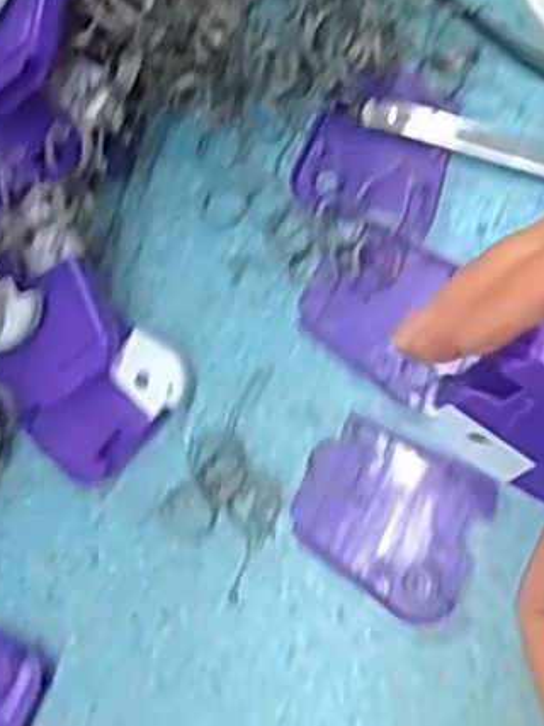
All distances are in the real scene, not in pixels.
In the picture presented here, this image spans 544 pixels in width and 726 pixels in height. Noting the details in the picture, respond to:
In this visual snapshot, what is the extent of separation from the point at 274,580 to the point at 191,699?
45mm

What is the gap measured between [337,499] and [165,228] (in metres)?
0.11

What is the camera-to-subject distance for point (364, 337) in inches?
13.79

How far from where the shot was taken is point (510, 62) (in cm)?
35.9

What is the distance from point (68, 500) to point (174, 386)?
0.177 ft

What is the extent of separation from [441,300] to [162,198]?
17.1 cm

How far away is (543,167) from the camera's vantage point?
13.68 inches

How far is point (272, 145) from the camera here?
37.0 cm

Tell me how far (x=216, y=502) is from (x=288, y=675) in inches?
2.34

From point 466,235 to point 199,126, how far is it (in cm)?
10.5

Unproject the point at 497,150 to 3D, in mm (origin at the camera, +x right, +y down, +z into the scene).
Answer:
(79, -75, 351)

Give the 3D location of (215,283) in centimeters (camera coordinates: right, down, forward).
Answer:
(-2.0, -2.9, 36.6)

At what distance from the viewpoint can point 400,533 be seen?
0.34 meters

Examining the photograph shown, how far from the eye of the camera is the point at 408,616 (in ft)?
1.09

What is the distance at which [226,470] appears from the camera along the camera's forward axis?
13.83 inches

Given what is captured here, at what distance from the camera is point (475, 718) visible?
0.33 metres

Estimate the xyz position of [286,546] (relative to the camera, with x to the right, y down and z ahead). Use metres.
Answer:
(0.005, 0.060, 0.346)

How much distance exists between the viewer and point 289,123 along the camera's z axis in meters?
0.37
